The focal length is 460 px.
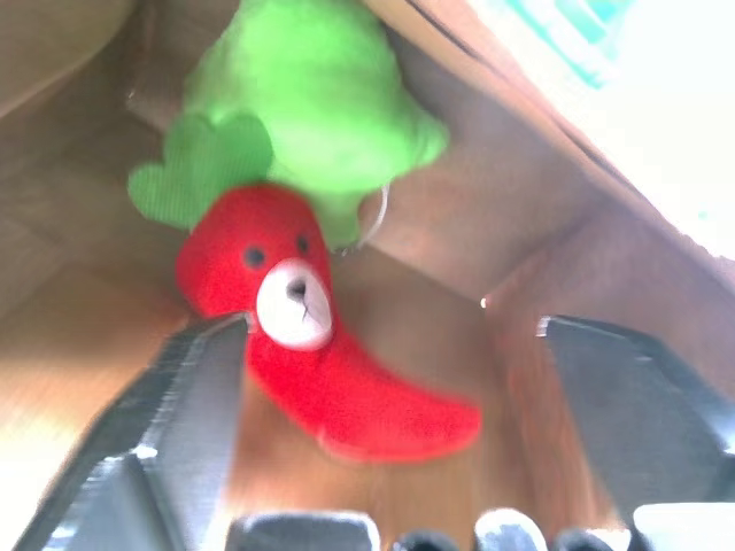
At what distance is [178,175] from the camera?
0.184 metres

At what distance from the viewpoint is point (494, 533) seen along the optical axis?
0.062 meters

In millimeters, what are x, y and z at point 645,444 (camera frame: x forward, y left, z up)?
(75, -48, -28)

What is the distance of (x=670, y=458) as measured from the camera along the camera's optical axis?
0.070 metres

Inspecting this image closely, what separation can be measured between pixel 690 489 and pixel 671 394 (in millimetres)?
14

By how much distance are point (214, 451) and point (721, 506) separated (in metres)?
0.077

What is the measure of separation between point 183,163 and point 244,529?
0.524ft

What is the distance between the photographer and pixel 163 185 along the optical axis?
0.608 ft

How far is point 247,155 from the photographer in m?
0.188

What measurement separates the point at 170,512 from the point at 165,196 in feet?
0.488

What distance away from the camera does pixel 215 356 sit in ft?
0.274

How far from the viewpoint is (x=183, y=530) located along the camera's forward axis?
0.066 m

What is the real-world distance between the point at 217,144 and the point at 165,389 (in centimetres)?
13.8

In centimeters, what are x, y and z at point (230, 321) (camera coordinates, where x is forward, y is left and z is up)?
(9.5, 2.8, -1.0)

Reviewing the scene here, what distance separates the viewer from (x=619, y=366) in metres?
0.084

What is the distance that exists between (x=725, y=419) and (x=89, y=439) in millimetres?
91

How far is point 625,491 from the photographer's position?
0.256 feet

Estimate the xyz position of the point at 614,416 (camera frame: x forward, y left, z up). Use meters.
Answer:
(0.083, -0.047, -0.026)
